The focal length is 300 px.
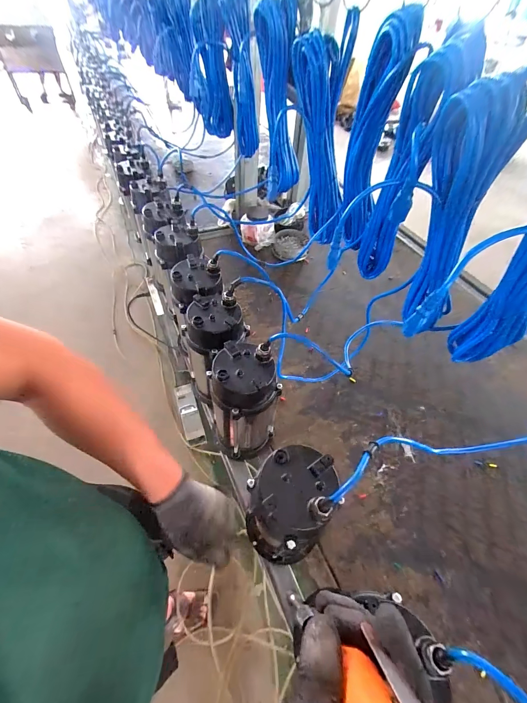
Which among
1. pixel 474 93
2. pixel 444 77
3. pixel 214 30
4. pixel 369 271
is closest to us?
pixel 474 93

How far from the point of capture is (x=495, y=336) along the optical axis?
43.5 cm

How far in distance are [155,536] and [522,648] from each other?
66.5 centimetres

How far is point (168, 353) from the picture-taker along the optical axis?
1725 mm

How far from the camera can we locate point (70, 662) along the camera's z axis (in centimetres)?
23.2

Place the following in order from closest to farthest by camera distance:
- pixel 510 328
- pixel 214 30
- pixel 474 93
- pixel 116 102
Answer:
pixel 474 93 → pixel 510 328 → pixel 214 30 → pixel 116 102

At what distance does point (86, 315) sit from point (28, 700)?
2.272 metres

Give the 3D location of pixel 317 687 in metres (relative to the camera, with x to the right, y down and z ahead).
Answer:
(0.033, 0.204, 0.180)

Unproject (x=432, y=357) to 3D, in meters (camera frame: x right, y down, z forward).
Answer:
(0.487, 0.017, 0.854)

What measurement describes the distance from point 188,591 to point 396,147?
4.858ft

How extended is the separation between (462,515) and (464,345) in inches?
17.37

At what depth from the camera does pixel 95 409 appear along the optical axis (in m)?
0.369

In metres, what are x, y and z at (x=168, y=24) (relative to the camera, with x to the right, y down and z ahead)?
(-0.370, -1.271, 1.151)

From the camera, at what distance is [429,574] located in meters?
0.571

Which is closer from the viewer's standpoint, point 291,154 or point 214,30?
point 291,154

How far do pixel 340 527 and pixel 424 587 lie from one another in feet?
0.567

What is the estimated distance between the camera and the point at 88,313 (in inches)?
83.68

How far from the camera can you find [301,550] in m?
0.548

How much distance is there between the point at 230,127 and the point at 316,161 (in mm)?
709

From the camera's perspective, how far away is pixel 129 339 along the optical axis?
202.5 centimetres

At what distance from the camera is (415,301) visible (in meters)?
0.536

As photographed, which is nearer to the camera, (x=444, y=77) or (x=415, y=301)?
(x=444, y=77)

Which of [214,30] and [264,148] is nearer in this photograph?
[214,30]
